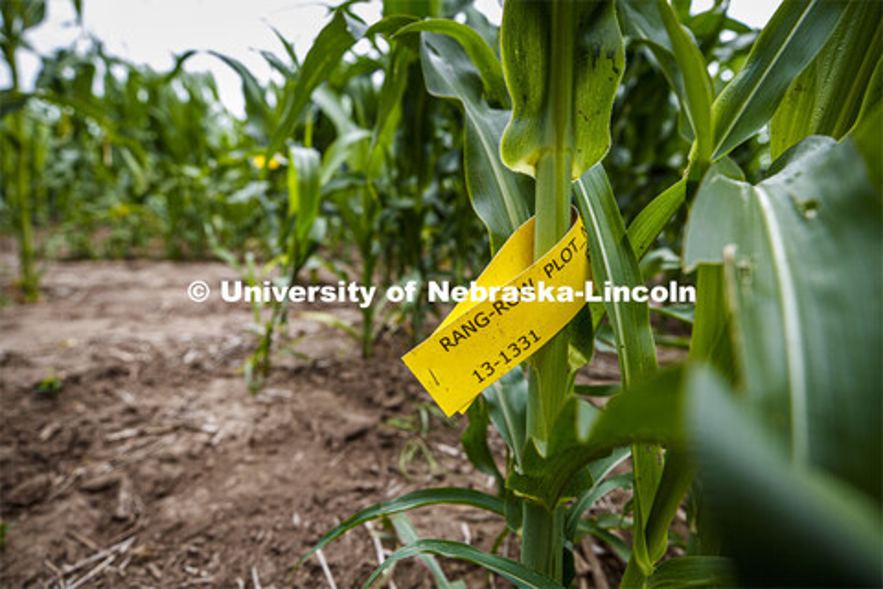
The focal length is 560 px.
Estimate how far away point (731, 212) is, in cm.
16.9
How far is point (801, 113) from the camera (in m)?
0.25
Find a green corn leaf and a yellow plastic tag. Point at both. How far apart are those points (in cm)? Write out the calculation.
Green corn leaf: at (622, 323), depth ~ 23.9 cm
Yellow plastic tag: at (503, 319), depth ~ 23.5 cm
Offset across the image ~ 5.2 cm
Depth offset = 23.9 - 23.5 = 0.4 cm
Distance = sqrt(offset across the image**2 + depth offset**2) = sqrt(5.2**2 + 0.4**2) = 5.2 cm
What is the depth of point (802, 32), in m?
0.23
